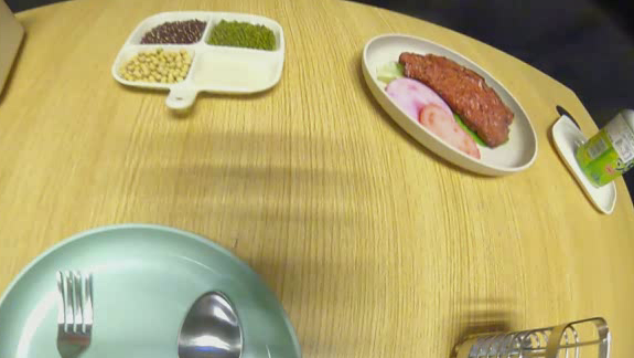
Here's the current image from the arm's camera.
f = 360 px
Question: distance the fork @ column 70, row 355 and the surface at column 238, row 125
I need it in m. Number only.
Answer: 0.249

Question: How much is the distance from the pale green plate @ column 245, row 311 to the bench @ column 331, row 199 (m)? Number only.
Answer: 0.122

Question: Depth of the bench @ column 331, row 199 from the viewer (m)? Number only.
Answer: 0.285

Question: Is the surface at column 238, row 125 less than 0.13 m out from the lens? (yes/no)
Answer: No

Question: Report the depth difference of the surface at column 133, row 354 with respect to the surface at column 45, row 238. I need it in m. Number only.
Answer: -0.037

